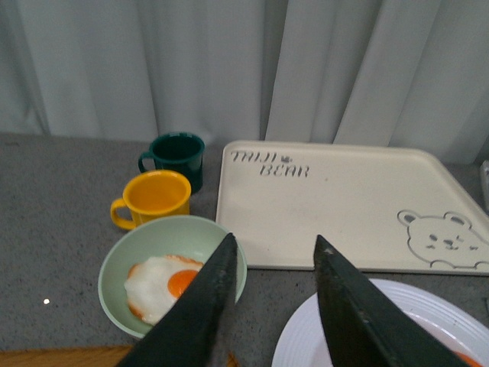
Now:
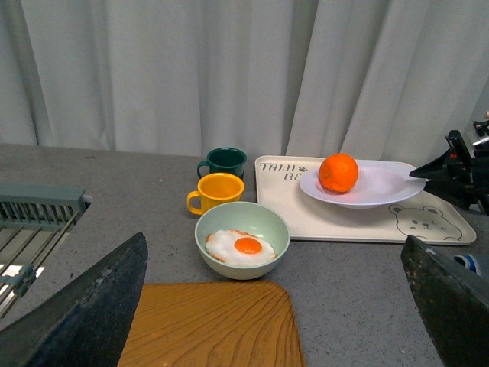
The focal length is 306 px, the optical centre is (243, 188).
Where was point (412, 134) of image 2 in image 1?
[431, 115]
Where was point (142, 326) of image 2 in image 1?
out of view
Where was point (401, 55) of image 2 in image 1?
[425, 0]
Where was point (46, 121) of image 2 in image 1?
out of view
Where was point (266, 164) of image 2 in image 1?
[239, 153]
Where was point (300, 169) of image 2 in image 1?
[283, 159]
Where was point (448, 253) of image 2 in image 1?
[481, 287]
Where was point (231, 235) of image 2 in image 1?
[168, 264]
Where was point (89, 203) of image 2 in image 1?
out of view
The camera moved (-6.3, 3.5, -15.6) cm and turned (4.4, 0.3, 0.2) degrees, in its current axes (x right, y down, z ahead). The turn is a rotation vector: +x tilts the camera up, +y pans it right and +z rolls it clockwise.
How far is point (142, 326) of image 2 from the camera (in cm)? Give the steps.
Match in image 1: out of view, so can't triangulate
Depth ≈ 34.8 cm
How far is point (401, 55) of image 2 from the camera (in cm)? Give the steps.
Match in image 1: (425, 0)
Lens distortion: small
Without the rotation = (425, 0) rotated by (-4.4, -0.3, -0.2) degrees = (415, 31)
Shift in y = 31 − 55 = -24 px
Pixels from centre = 31 − 188 = -157 px
Depth = (focal length × move down − pixels from centre × move ahead) / shift = (306 × 3.5 − (-157) × (-15.6)) / (-24) = (1071 − 2449.2) / (-24) = -1378.2 / (-24) = 57.4 cm
